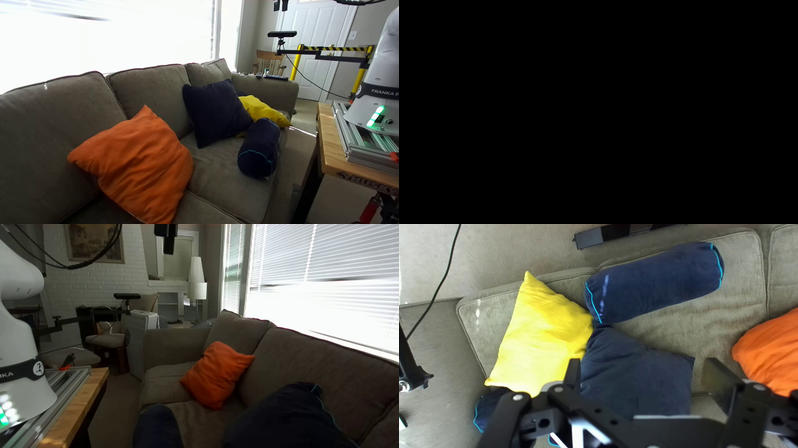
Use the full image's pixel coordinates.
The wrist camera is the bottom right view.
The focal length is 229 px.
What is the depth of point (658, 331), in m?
0.852
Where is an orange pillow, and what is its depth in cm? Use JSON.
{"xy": [773, 351], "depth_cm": 71.2}
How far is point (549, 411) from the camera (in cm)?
11.1
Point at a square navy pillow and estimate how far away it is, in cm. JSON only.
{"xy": [639, 376], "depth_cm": 67.4}
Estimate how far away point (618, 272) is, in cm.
68.7
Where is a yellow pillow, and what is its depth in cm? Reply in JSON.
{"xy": [542, 339], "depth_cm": 73.7}
